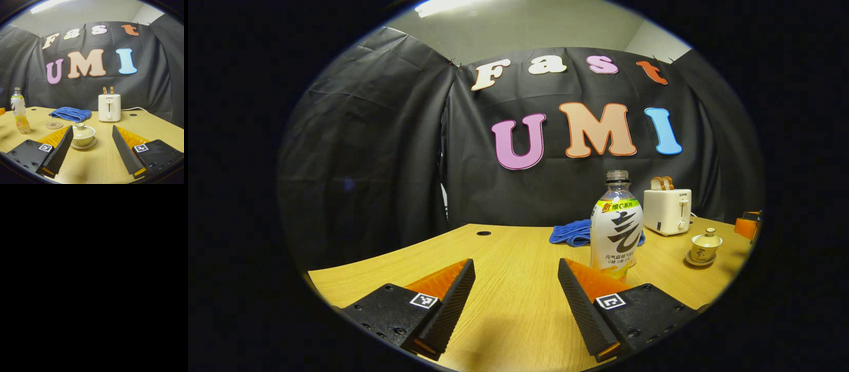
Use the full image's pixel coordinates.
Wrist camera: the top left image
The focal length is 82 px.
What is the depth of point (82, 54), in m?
0.837
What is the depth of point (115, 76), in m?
0.795
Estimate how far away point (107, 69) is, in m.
0.801
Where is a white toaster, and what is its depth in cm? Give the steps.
Position in the image: (109, 110)
Edges: (98, 107), (120, 107)
Apparent size = 120 − 98 = 22 px
Actual size ≈ 13.7 cm
Distance from the camera = focal length × actual size / apparent size = 82 × 13.7 / 22 = 51.1 cm
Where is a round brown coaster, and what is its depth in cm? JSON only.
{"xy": [54, 125], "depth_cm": 39.1}
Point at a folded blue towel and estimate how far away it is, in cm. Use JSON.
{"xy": [71, 114], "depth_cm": 53.5}
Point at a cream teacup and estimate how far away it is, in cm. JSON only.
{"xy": [83, 132], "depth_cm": 22.2}
